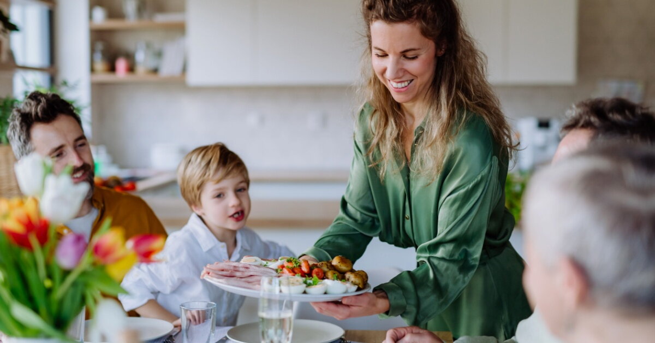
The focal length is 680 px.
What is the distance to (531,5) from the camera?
4805mm

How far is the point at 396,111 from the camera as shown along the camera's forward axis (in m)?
1.86

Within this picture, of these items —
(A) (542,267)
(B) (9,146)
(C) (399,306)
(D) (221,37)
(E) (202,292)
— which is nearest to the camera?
(A) (542,267)

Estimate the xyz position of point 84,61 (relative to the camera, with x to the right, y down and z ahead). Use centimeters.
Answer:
(-195, -88, 546)

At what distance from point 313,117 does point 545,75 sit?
1.82 m

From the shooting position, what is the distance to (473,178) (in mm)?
1599

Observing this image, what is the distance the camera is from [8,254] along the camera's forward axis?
969 mm

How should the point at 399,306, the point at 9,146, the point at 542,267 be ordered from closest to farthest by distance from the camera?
1. the point at 542,267
2. the point at 399,306
3. the point at 9,146

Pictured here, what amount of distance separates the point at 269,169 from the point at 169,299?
3.47m

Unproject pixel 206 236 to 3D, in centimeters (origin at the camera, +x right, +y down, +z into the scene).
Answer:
(-39, 21, 216)

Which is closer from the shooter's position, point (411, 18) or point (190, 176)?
point (411, 18)

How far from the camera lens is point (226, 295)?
2102 millimetres

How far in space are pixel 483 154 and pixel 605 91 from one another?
13.6 ft

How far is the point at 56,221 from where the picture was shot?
94 centimetres

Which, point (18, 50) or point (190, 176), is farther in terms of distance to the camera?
point (18, 50)

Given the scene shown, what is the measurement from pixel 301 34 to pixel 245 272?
370cm

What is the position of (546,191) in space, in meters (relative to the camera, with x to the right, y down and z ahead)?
(0.25, 0.02, 0.78)

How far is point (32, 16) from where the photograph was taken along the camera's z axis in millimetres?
5359

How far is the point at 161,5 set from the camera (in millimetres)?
5500

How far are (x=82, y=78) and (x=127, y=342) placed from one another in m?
4.96

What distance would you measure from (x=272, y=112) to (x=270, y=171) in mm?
534

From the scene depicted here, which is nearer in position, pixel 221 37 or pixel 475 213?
pixel 475 213

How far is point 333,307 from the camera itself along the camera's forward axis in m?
1.49
